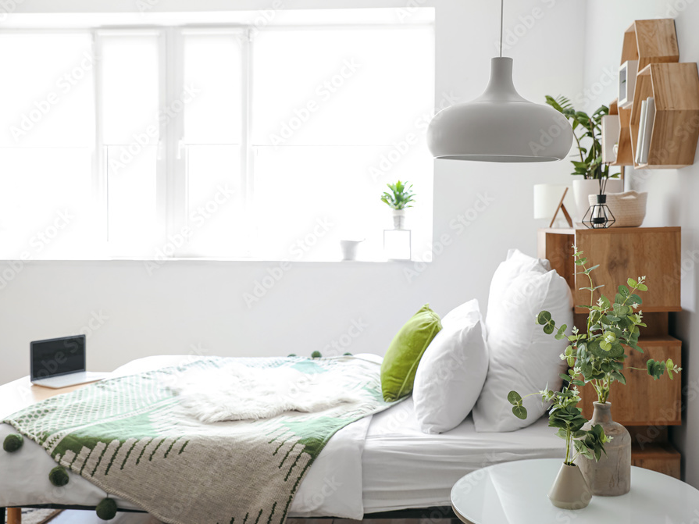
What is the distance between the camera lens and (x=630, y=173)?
2.59 metres

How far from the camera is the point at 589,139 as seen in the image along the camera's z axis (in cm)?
352

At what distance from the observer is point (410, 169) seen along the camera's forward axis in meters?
4.16

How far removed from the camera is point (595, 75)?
347 centimetres

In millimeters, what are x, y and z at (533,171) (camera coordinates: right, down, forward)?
(1113, -547, 3806)

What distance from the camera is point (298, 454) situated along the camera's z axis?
1.92m

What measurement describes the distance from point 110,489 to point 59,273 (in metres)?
2.55

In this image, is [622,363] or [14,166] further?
[14,166]

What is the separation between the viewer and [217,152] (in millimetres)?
4207

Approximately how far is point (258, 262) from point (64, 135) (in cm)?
165

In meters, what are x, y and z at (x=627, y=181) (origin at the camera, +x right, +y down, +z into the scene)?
(1.16, -0.34, 2.62)

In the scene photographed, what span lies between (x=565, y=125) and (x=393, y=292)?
8.36 ft

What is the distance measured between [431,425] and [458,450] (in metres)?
0.14

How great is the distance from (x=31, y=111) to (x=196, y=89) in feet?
3.86

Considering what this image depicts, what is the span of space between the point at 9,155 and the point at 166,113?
3.86 feet

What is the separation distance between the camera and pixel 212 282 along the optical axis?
13.4 ft

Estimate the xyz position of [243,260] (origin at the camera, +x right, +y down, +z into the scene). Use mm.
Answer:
(-676, -10, 4047)

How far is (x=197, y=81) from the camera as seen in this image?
4.18m

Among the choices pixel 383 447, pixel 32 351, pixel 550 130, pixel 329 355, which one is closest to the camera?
pixel 550 130

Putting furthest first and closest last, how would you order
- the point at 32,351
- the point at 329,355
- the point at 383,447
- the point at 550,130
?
the point at 329,355, the point at 32,351, the point at 383,447, the point at 550,130

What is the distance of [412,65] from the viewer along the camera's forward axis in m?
4.11

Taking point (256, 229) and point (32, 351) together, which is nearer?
point (32, 351)

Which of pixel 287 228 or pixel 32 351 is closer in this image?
pixel 32 351
